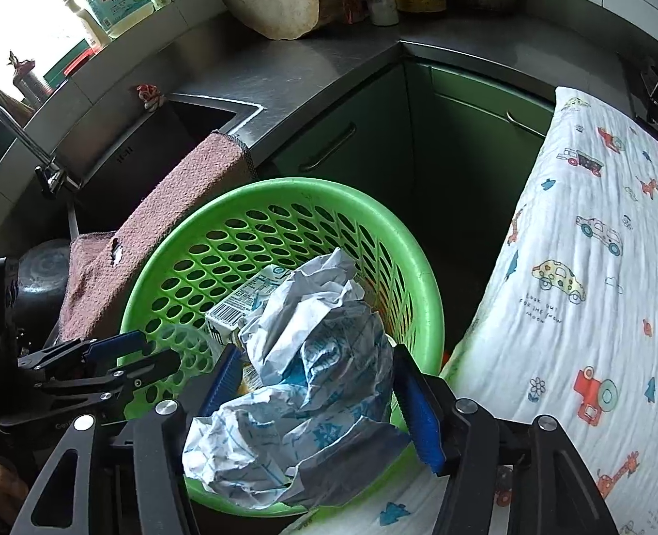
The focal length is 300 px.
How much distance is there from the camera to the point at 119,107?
20.65 inches

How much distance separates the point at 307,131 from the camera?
409 mm

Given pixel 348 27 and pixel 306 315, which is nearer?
pixel 306 315

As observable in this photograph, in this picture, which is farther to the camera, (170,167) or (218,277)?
(170,167)

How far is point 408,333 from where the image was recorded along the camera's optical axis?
0.22 metres

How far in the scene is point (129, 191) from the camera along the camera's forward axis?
589 millimetres

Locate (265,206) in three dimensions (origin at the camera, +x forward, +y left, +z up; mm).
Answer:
(273, 60, 58)

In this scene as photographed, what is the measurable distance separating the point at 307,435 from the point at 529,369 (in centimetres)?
15.2

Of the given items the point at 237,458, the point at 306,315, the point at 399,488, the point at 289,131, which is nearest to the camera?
the point at 237,458

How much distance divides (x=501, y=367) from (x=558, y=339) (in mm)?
48

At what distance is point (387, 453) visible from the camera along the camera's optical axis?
0.09 meters

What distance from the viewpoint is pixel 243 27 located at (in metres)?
0.62

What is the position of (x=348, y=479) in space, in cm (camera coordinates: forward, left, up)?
(7.9, -0.7, -6.9)

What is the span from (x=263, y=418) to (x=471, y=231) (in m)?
0.78

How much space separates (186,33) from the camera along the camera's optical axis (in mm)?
537

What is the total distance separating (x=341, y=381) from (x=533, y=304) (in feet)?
0.52

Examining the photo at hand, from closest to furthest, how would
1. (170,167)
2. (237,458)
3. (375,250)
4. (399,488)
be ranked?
(237,458) → (399,488) → (375,250) → (170,167)

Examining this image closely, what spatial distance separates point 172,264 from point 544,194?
14.08 inches

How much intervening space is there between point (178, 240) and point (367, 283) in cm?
19.5

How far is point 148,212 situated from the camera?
33.9 centimetres

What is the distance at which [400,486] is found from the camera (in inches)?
5.43

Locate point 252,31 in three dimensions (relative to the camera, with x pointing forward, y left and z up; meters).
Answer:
(0.645, 0.210, 0.690)

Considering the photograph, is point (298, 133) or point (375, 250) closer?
point (375, 250)
